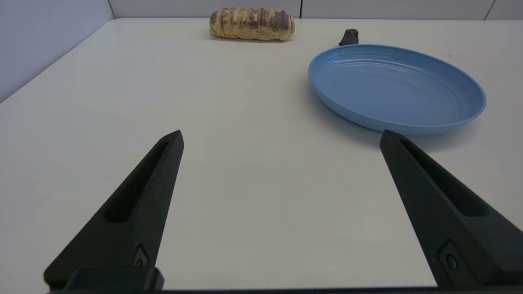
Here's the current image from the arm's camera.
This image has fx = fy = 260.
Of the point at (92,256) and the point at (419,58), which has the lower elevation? The point at (419,58)
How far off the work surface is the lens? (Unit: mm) 178 millimeters
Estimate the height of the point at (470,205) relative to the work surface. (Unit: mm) 113 millimeters
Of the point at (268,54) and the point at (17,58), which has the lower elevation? The point at (268,54)
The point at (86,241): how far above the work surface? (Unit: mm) 115 millimeters
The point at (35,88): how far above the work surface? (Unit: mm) 0 millimeters
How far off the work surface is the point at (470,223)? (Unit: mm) 116 millimeters
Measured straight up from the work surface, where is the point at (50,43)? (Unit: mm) 25 millimeters
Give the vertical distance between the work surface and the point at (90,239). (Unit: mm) 115 millimeters
